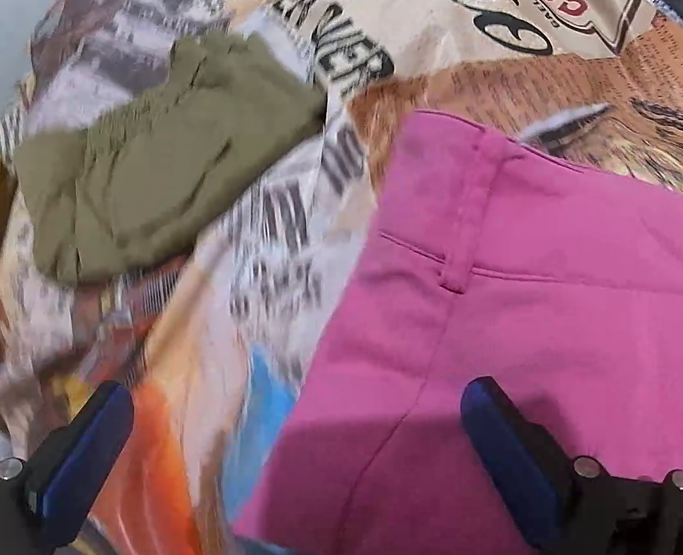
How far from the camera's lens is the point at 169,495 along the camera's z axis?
0.185 m

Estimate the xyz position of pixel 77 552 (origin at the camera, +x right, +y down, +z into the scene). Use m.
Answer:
(-0.153, 0.170, 0.157)

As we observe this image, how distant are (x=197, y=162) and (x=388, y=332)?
0.207 metres

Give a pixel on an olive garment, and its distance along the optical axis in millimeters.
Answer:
[166, 159], 278 millimeters

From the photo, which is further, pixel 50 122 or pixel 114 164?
pixel 50 122

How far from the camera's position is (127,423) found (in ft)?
0.298

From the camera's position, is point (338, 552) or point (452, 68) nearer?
point (338, 552)

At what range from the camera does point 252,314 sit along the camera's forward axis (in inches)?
8.15

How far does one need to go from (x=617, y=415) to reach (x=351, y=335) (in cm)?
9.1

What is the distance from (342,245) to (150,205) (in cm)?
16.8

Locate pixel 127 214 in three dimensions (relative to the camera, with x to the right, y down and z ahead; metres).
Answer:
(-0.163, -0.049, 0.272)

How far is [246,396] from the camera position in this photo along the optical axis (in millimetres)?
176

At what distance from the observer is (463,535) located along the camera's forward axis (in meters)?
0.085

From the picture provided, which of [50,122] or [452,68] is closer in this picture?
[452,68]

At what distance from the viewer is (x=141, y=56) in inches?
15.79

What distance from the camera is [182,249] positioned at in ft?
0.902

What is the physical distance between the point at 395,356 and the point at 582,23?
0.357m

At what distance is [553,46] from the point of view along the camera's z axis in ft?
0.791
